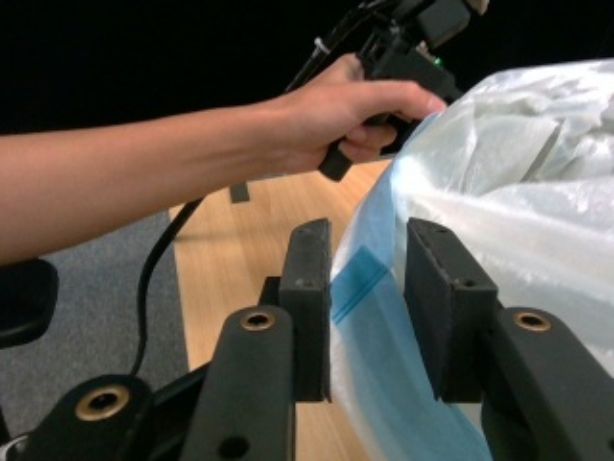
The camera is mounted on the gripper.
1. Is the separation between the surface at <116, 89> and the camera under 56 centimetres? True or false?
False.
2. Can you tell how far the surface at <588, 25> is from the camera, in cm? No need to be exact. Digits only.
124
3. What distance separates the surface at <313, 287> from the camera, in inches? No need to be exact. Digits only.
3
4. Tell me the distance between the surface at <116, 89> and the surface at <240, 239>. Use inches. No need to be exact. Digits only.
25
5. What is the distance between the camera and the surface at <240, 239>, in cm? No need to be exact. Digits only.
43
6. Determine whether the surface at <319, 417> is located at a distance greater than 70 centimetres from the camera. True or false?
False.
